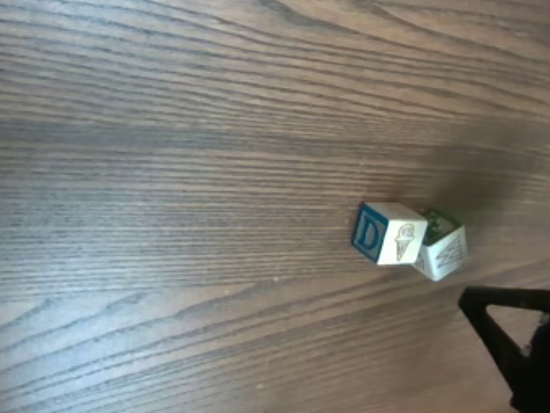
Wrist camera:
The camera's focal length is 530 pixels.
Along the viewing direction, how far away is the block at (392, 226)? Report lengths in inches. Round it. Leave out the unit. 12
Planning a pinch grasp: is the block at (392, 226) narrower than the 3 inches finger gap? Yes
